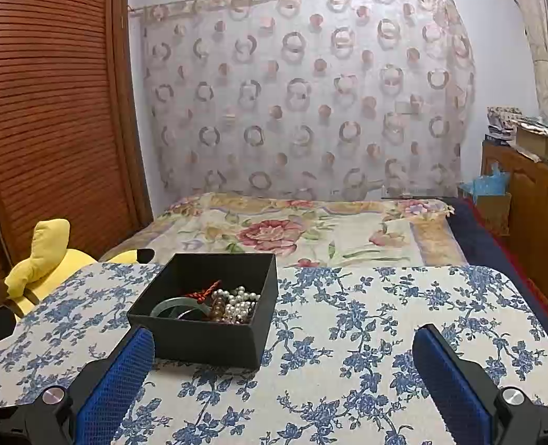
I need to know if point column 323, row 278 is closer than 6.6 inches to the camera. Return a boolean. False
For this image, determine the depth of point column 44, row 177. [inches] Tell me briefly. About 34.3 inches.
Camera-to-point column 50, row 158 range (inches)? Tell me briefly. 35.2 inches from the camera.
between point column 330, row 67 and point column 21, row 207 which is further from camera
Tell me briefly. It would be point column 330, row 67.
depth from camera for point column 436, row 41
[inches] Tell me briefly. Estimated at 65.9 inches.
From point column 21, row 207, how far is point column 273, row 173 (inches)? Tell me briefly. Around 66.2 inches, point to point.
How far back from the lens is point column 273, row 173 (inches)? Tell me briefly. Close to 87.8 inches.
